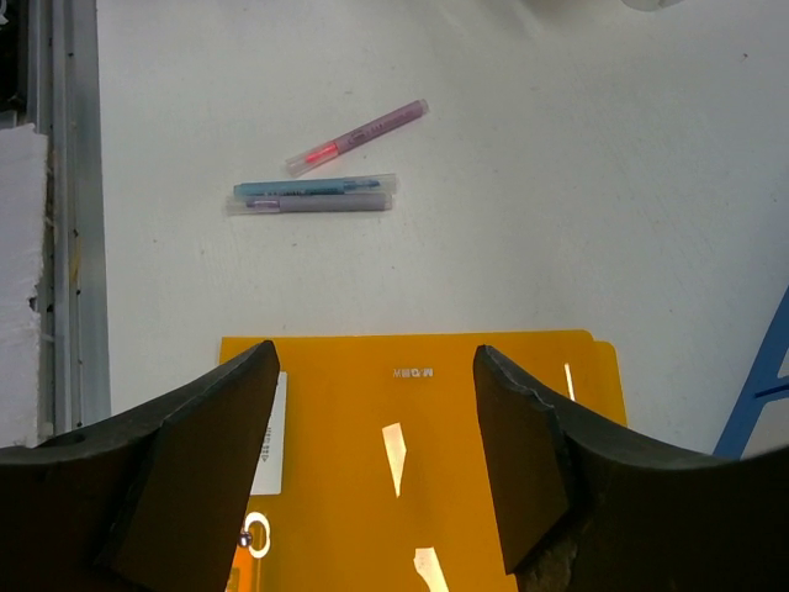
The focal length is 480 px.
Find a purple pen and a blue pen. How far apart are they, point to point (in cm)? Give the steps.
Purple pen: pixel (297, 165), depth ≈ 36.2 cm
Blue pen: pixel (376, 184), depth ≈ 35.4 cm
Difference in the image plane ≈ 6.2 cm
Depth difference = 36.2 - 35.4 = 0.8 cm
Straight-line distance = √(difference in the image plane² + depth difference²) = √(6.2² + 0.8²) = 6.3 cm
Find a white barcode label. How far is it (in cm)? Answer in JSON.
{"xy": [266, 484], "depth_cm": 27.1}
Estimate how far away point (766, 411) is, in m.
0.259
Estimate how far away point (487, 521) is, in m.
0.268
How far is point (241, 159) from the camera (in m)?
0.373
